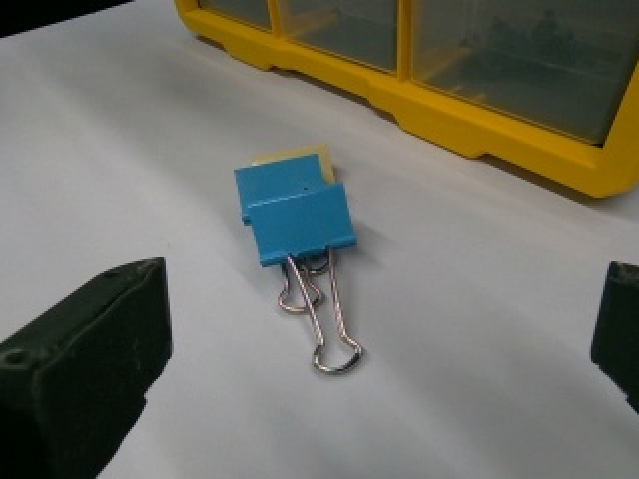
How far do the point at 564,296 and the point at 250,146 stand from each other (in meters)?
0.192

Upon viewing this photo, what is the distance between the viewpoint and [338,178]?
0.239 metres

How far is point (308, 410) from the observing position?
0.493 ft

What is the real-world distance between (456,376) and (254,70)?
288 mm

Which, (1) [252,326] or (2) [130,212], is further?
(2) [130,212]

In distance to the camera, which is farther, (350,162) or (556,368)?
(350,162)

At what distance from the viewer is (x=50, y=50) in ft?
1.435

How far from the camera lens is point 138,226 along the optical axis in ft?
0.759

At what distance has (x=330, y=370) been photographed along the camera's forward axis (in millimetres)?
158

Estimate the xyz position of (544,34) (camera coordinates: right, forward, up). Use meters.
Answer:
(0.099, 0.186, 0.090)

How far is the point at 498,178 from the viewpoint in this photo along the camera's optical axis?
0.731ft

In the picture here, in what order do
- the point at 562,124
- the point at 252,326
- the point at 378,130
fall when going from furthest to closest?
the point at 378,130, the point at 562,124, the point at 252,326

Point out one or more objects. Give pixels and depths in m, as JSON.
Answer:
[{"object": "clip", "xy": [300, 214], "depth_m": 0.181}]

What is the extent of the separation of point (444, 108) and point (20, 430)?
22.6cm

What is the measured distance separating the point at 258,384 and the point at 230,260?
0.066 m

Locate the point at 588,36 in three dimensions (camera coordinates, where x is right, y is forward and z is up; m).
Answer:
(0.110, 0.173, 0.083)

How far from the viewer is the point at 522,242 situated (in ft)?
0.626

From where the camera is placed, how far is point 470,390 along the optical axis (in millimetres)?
147
